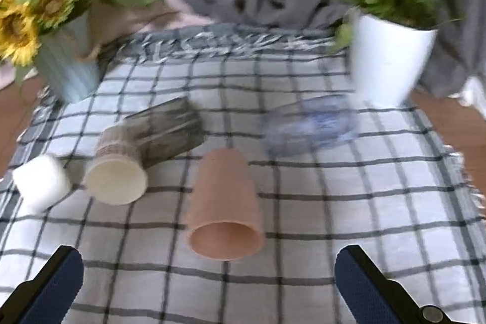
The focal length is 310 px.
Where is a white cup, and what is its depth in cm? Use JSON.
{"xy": [41, 181], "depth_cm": 35.6}
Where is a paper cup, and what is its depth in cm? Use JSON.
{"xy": [118, 173], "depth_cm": 35.6}
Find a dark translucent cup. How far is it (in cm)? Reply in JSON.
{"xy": [170, 130], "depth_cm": 39.7}
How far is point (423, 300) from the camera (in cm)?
25.0
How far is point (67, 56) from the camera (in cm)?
47.2
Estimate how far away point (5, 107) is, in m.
0.595
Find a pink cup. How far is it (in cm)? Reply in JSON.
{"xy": [226, 209], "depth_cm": 28.3}
